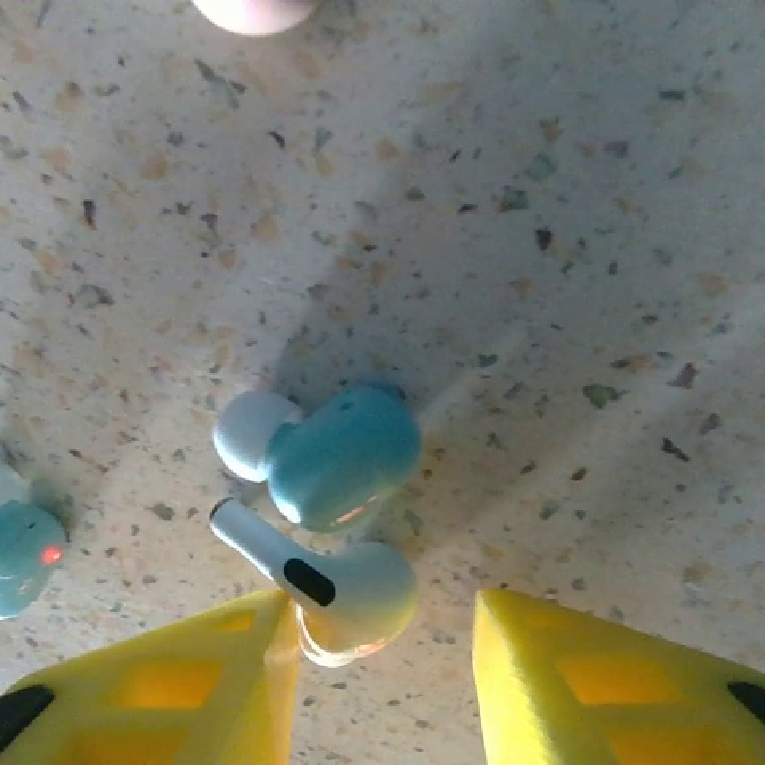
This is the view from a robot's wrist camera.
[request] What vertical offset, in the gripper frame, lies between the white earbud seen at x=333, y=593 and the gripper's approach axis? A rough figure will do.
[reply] A correction of 11 mm up.
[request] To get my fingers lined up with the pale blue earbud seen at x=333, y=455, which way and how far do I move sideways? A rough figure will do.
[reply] Approximately 7 mm to the left.
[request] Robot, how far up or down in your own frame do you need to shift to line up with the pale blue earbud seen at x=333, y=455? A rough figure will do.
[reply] A correction of 30 mm up.
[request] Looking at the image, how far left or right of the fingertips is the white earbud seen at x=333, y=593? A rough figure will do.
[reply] I'd say 7 mm to the left.
